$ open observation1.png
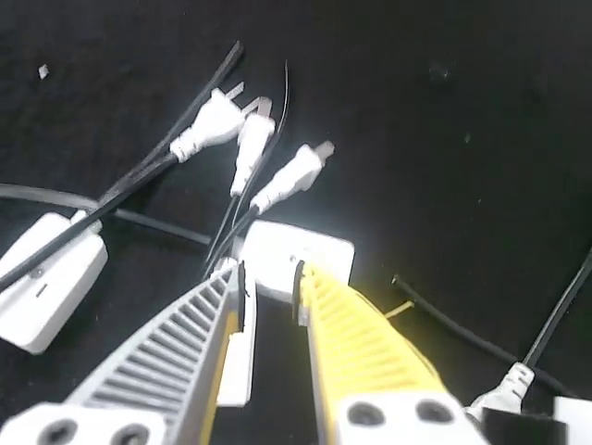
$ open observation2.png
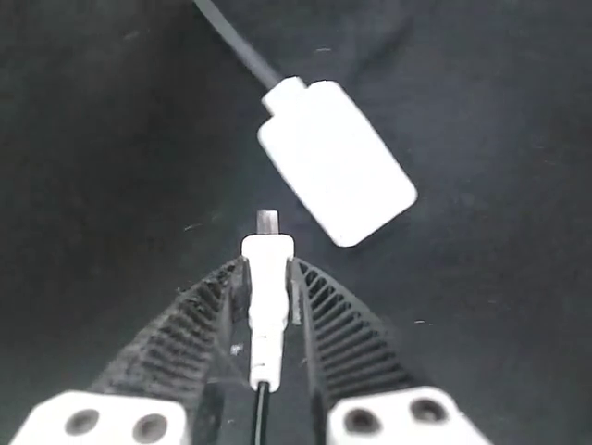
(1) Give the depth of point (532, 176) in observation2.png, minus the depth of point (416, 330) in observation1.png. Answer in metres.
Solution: -0.046
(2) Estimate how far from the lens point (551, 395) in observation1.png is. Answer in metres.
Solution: 0.201
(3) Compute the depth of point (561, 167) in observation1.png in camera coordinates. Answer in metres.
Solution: 0.261
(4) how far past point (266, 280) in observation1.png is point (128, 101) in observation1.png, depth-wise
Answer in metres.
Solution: 0.048
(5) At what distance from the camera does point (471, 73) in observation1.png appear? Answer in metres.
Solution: 0.283
